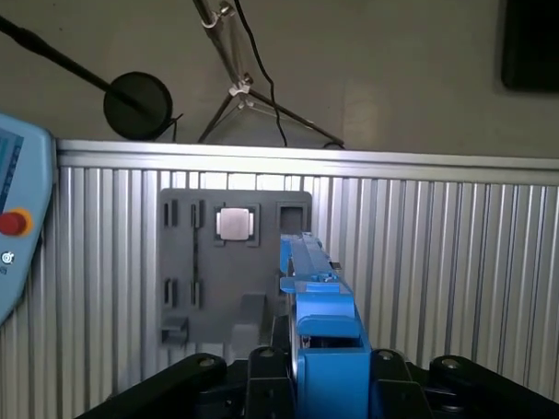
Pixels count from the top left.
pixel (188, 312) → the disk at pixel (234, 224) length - 5.4 inches
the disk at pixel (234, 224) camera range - 19.1 inches
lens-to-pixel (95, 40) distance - 49.4 inches
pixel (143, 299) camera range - 19.6 inches
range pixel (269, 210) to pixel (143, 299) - 8.4 inches
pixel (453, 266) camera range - 20.3 inches
